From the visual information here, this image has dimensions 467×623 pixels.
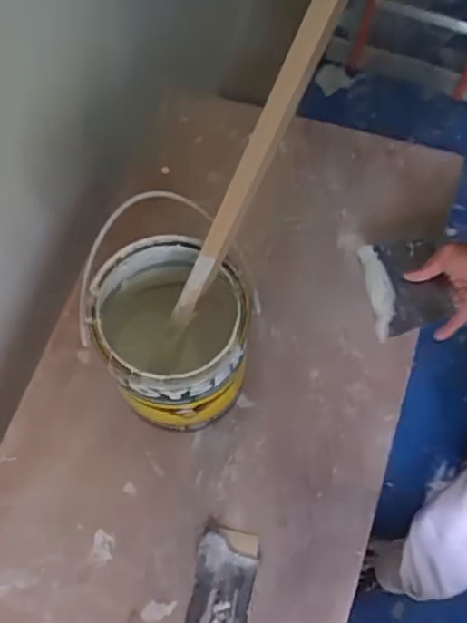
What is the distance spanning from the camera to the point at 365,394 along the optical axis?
754 mm

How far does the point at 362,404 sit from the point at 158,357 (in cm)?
26.7

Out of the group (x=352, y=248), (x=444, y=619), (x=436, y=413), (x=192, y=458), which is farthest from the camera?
(x=436, y=413)

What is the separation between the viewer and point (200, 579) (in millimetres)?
660

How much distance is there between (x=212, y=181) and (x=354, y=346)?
0.333m

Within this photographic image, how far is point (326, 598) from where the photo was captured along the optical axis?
657mm

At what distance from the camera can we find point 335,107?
170.0 cm

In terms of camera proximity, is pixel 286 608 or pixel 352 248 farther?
pixel 352 248

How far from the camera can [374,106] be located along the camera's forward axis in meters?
1.718

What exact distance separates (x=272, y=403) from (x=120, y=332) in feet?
0.707

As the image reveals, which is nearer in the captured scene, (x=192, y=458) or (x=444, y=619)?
(x=192, y=458)

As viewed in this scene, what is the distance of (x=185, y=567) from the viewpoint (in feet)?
2.185

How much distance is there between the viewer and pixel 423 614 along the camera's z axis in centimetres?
123.1

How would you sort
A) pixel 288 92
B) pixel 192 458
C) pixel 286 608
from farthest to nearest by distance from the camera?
pixel 192 458, pixel 286 608, pixel 288 92

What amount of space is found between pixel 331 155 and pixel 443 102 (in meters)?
0.966

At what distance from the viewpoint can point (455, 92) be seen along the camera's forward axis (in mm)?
1672

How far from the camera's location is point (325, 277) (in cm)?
83.9

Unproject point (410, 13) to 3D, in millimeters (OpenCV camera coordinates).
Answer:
(456, -767, 1617)

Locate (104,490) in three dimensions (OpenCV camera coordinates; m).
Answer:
(-0.161, 0.223, 0.708)

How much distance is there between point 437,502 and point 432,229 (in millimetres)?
390

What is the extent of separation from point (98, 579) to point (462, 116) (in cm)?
151.7

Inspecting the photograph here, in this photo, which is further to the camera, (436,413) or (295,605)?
(436,413)

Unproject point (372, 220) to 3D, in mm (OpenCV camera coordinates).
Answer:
(197, -127, 857)
